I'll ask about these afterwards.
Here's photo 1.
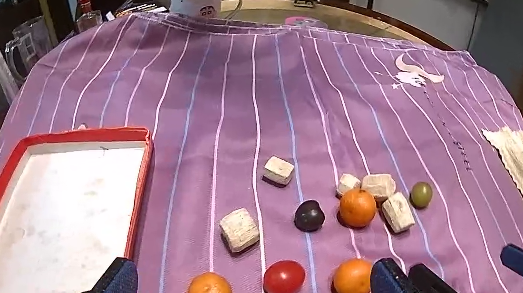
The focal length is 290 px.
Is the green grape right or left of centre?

right

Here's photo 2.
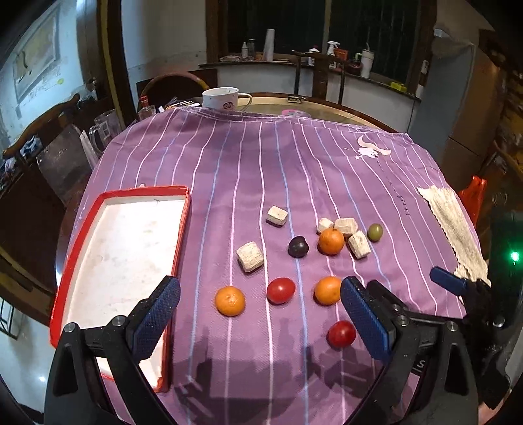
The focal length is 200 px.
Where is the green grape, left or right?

right

